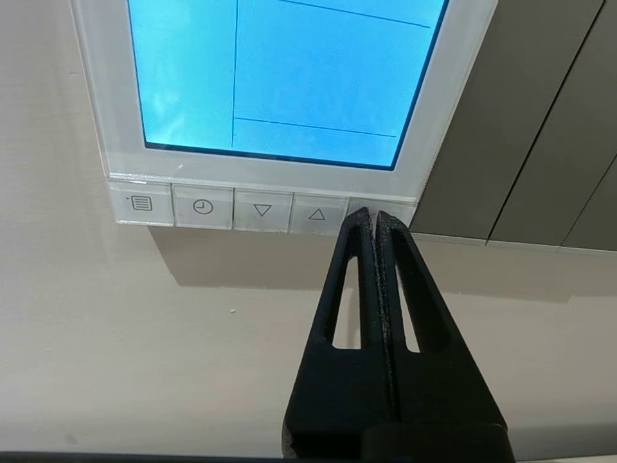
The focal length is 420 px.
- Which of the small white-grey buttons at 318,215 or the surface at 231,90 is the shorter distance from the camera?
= surface at 231,90
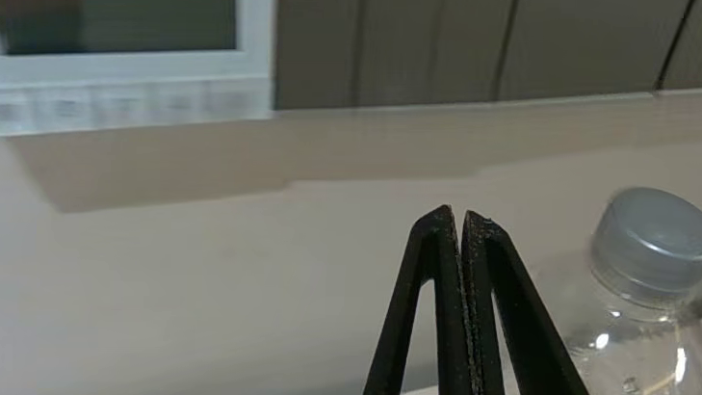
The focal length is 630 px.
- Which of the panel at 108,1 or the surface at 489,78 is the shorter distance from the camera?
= panel at 108,1
